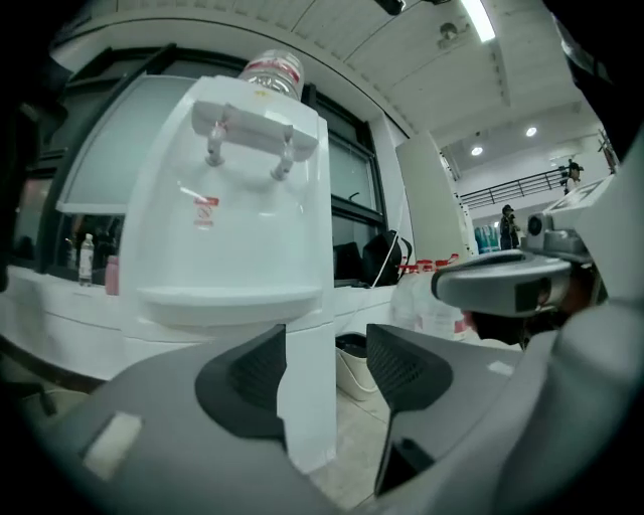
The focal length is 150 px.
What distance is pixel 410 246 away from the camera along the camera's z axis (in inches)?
43.39

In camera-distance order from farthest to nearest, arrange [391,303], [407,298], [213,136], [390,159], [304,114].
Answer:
[390,159] → [391,303] → [407,298] → [304,114] → [213,136]

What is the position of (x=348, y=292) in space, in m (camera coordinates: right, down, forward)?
(0.126, 0.188, 0.752)

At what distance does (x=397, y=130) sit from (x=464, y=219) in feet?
5.438

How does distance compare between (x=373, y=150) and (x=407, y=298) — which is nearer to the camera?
(x=407, y=298)

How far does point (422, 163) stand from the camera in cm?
116.8

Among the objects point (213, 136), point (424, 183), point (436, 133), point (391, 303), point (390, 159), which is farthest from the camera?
point (436, 133)

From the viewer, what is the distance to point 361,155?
1.524m

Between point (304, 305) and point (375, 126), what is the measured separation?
92.85 inches

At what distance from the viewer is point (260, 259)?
0.209 meters

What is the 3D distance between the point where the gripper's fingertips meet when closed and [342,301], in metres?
0.619

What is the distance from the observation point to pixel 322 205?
254mm

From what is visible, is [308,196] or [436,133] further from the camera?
[436,133]

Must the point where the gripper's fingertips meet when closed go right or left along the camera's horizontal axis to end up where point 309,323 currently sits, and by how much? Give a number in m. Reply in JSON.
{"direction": "left", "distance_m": 0.029}

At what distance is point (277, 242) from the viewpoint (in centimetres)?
22.6

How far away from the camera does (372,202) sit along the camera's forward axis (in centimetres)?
154.8

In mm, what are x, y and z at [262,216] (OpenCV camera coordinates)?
(-94, -59, 218)

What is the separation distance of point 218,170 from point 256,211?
88mm

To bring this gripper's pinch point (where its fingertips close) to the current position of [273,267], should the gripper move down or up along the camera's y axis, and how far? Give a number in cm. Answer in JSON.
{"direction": "up", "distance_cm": 3.6}

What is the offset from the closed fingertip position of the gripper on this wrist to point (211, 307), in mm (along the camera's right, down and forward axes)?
(-121, 0, 20)

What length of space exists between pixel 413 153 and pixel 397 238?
3.194 feet

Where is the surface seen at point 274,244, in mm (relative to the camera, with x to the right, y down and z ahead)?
(-75, -16, 223)

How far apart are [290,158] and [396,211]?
143.8 centimetres

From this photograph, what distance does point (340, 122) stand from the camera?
1555mm

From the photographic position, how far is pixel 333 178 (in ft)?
4.097

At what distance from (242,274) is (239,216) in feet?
0.270

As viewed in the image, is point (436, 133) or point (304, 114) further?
point (436, 133)
